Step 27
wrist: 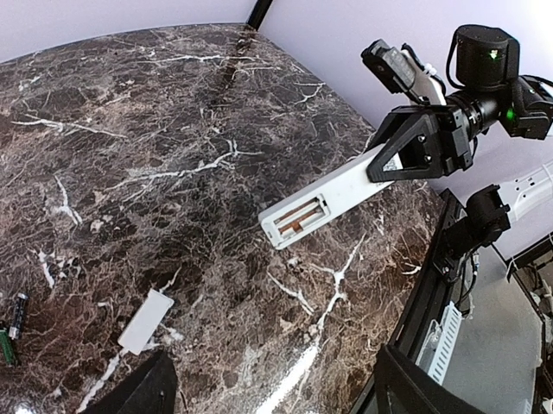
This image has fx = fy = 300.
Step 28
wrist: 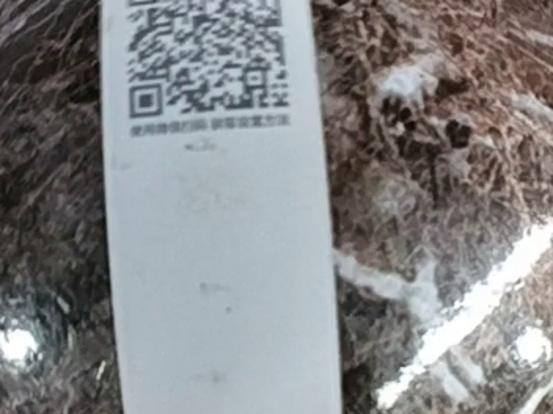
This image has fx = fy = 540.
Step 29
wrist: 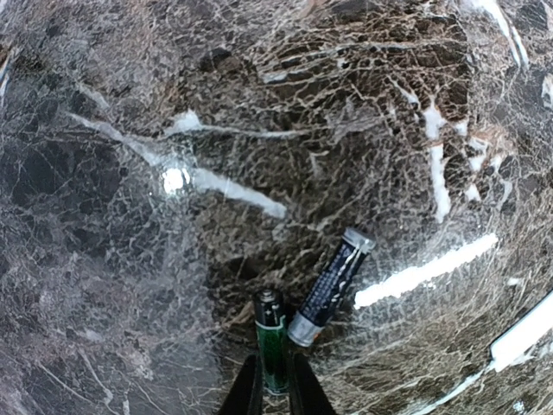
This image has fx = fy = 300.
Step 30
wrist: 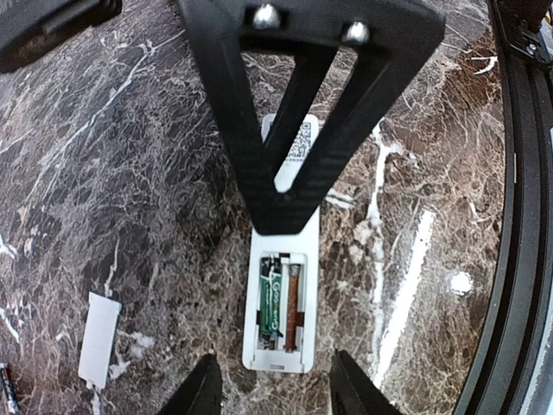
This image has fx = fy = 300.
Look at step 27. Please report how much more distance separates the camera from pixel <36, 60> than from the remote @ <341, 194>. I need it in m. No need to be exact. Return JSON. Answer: {"value_m": 0.08}
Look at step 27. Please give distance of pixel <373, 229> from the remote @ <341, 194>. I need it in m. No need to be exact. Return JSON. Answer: {"value_m": 0.21}
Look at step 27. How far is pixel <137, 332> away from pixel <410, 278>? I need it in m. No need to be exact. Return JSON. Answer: {"value_m": 0.39}
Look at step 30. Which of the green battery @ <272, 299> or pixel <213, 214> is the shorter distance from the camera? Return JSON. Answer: {"value": "green battery @ <272, 299>"}
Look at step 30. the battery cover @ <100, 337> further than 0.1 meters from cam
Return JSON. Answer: {"value": true}
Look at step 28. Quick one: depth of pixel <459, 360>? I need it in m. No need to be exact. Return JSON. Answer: {"value_m": 0.10}
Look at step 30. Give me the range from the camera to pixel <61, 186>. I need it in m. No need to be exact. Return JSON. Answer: {"value_m": 0.20}
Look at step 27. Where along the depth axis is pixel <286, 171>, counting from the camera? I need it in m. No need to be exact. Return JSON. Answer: {"value_m": 0.43}
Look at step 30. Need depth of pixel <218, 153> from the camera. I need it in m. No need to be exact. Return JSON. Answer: {"value_m": 0.20}
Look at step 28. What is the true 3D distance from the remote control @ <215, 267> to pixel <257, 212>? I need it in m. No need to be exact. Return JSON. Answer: {"value_m": 0.01}
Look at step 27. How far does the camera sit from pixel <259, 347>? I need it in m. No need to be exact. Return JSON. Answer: {"value_m": 0.27}
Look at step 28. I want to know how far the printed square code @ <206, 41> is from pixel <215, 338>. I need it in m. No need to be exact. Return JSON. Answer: {"value_m": 0.05}
